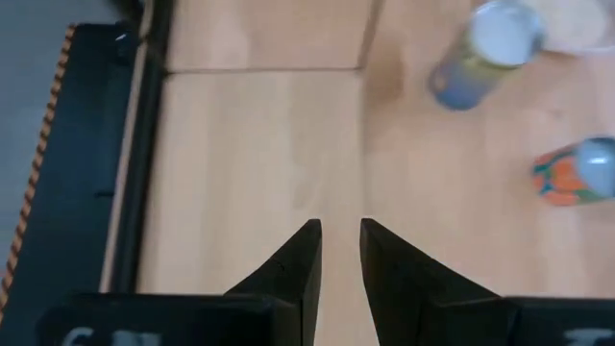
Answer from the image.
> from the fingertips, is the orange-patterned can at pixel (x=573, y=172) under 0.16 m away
No.
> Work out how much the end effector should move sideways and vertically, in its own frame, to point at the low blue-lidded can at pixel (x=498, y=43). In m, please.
Right 0.160 m, then up 0.073 m.
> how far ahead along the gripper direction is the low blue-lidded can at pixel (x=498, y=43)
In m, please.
About 0.208 m.
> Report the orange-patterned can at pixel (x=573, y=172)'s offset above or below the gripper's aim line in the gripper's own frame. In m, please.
Down 0.043 m.
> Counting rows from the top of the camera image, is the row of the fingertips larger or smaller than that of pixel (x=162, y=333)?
Smaller.
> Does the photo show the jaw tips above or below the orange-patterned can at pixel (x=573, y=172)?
Below.
